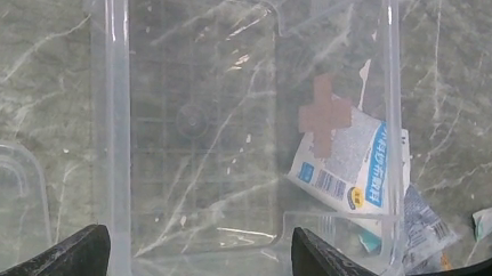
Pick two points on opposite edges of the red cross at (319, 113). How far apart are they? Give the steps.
Real size ≈ 4.0 cm
Edges: (304, 106), (346, 127)
Size in pixels = √((346 − 304)² + (127 − 106)²) = 47 px
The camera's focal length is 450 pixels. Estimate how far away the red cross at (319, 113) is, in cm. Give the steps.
Depth = focal length × real size ÷ size in pixels = 450 × 4.0 ÷ 47 = 38.3 cm
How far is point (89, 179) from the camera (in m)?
0.304
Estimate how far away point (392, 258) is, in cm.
25.3
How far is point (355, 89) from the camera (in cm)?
39.2
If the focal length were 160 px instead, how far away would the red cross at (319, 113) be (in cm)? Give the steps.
Depth = focal length × real size ÷ size in pixels = 160 × 4.0 ÷ 47 = 13.6 cm
